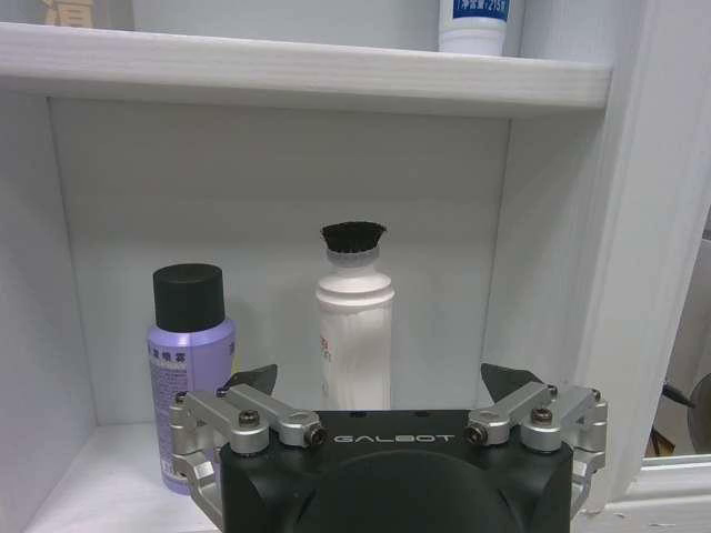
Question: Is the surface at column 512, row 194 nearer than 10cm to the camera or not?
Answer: no

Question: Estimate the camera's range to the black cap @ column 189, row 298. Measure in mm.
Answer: 214mm

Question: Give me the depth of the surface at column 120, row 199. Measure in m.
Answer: 0.257m

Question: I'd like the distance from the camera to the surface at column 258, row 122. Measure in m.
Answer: 0.256m

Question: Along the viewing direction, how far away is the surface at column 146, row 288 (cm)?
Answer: 27.3cm

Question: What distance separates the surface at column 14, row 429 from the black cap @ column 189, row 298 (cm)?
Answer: 9.9cm

